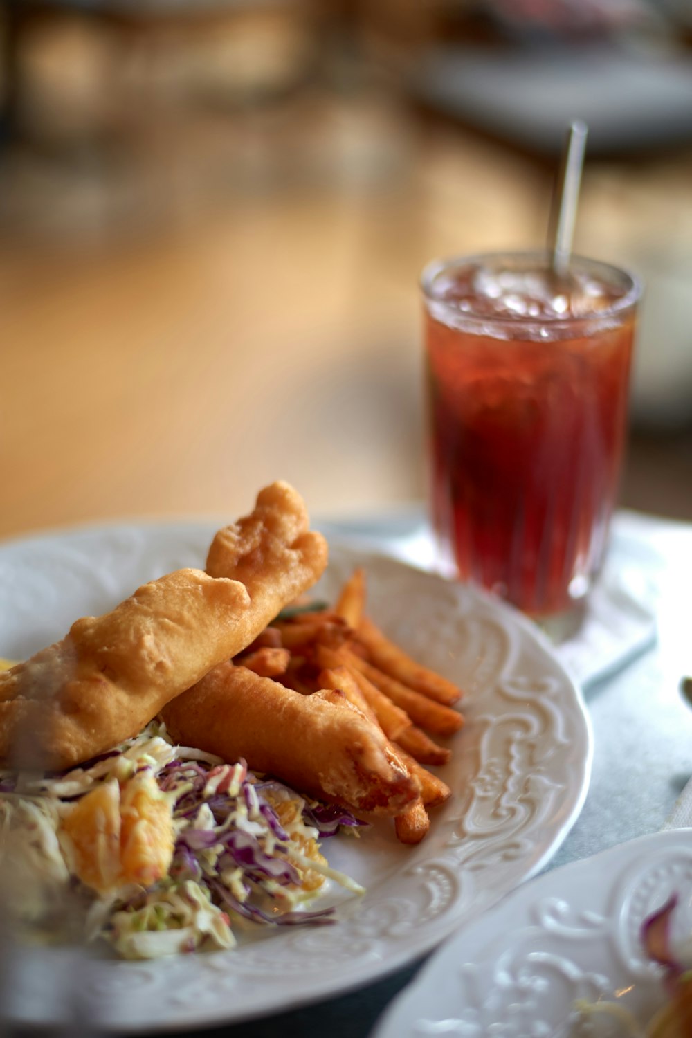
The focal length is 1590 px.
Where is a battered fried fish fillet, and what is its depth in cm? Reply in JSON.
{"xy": [293, 738], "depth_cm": 49.6}
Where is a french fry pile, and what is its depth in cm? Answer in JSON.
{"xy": [366, 687], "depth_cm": 54.2}
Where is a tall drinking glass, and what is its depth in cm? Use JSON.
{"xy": [525, 421], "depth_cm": 60.8}
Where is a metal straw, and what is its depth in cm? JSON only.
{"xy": [567, 198], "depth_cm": 62.3}
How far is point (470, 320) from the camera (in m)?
0.601
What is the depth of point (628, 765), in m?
0.552
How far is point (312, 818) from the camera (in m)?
0.500
